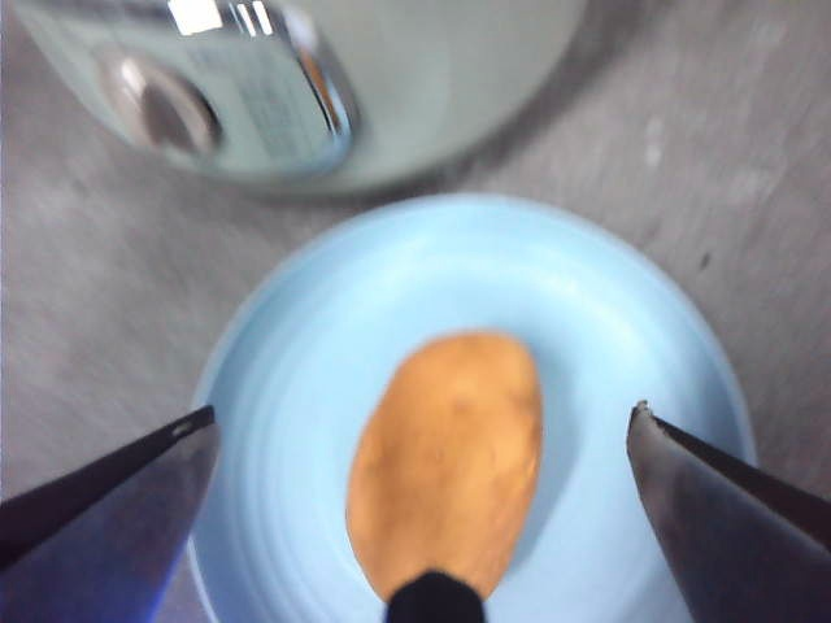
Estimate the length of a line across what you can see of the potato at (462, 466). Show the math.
Physical span ≈ 5.8 cm
Opposite edges: (352, 466), (538, 466)
Apparent span = 538 - 352 = 186 px
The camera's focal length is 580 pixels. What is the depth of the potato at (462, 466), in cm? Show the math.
Distance = focal length × physical span / apparent span = 580 × 5.8 / 186 = 18.1 cm
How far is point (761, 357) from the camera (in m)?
0.23
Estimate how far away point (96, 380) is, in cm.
26.2
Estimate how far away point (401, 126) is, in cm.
22.0
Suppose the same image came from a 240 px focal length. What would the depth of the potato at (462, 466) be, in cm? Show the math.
Distance = focal length × physical span / apparent span = 240 × 5.8 / 186 = 7.5 cm
